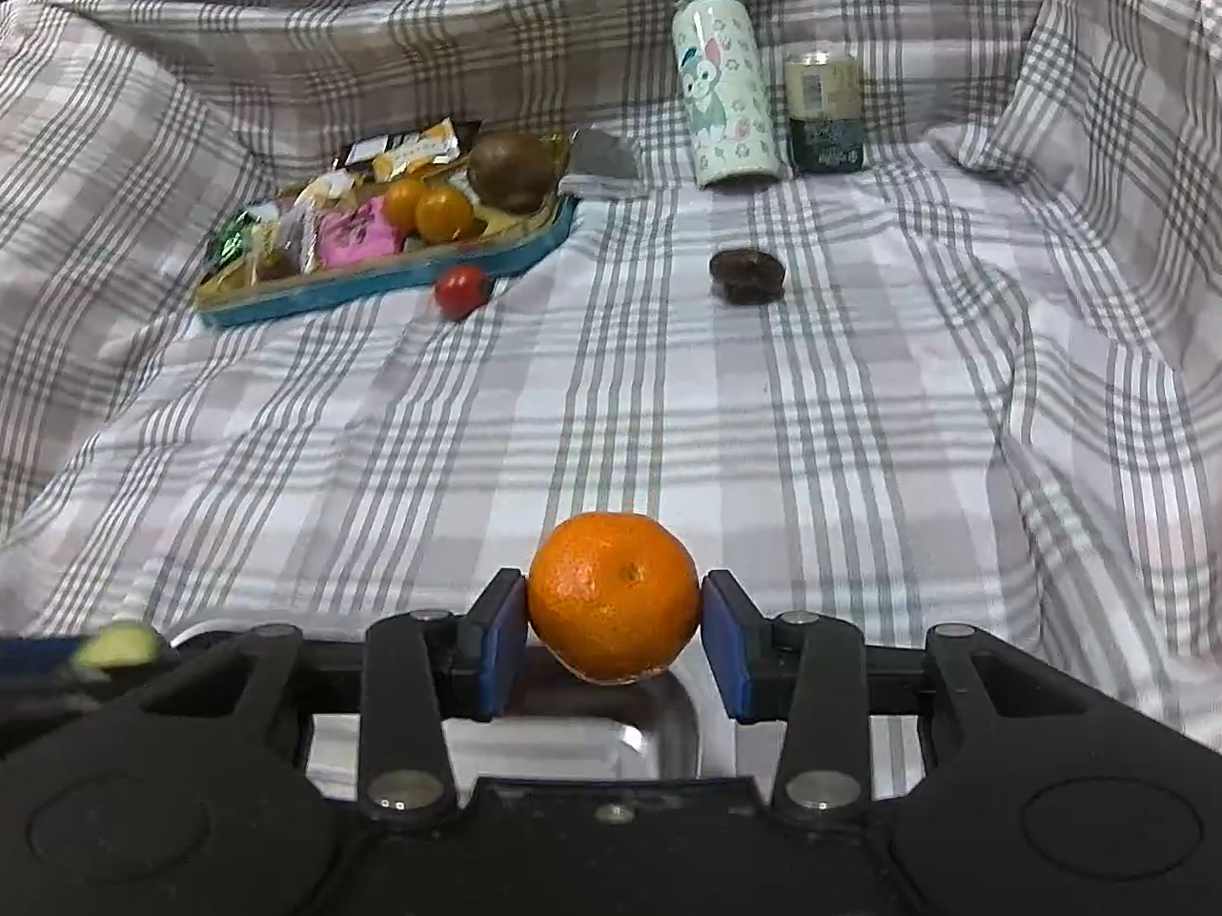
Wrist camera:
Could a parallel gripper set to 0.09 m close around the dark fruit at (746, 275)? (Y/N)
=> Y
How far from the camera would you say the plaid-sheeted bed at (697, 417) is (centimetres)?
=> around 33.2 cm
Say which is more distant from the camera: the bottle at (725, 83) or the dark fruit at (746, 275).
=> the bottle
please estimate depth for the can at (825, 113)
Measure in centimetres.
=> around 48.2 cm
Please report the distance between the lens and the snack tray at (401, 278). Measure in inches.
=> around 18.1 in
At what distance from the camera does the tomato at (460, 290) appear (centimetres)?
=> around 42.3 cm
